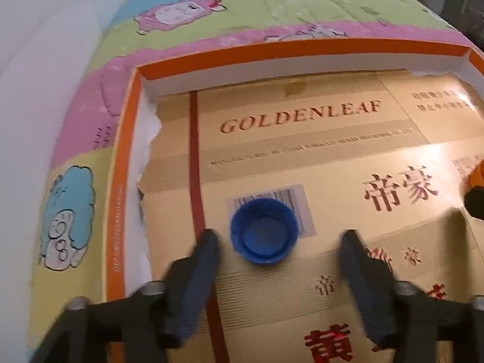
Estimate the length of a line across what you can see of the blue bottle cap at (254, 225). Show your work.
Real span ≈ 2.9 cm
Endpoints: (233, 215), (293, 245)
Span in pixels = sqrt((293 - 233)^2 + (245 - 215)^2) = 67 px
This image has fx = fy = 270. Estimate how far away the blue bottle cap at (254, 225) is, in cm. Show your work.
Depth = focal length * real span / span in pixels = 270 * 2.9 / 67 = 11.7 cm
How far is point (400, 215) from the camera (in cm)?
13.2
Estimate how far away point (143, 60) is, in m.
0.224
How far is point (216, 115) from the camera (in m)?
0.175
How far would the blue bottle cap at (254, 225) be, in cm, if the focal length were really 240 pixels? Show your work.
Depth = focal length * real span / span in pixels = 240 * 2.9 / 67 = 10.4 cm
